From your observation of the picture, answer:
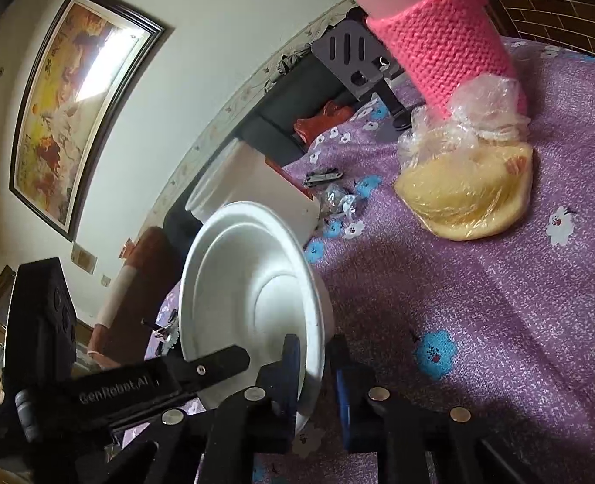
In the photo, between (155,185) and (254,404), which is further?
(155,185)

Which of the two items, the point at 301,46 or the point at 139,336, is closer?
the point at 301,46

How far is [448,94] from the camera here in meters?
0.127

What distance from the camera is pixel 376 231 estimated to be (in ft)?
0.600

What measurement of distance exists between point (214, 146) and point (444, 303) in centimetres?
153.6

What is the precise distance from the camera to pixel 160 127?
51.78 inches

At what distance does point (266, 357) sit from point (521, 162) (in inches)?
7.13

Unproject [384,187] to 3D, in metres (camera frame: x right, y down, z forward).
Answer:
(0.066, -0.043, 0.197)

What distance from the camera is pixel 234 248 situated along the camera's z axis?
148mm

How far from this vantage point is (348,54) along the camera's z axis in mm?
206

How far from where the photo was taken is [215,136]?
1.383 meters

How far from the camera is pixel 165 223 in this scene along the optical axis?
1.533 meters

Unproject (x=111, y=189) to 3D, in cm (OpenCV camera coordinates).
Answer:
(-130.1, -40.3, 152.7)

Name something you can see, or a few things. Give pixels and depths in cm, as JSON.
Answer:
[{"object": "round white foam bowl", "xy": [249, 293], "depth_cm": 15.7}]

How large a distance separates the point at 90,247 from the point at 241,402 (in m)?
2.520

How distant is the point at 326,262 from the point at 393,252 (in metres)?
0.060

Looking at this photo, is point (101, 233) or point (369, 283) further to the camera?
point (101, 233)

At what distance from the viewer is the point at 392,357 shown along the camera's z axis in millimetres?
117
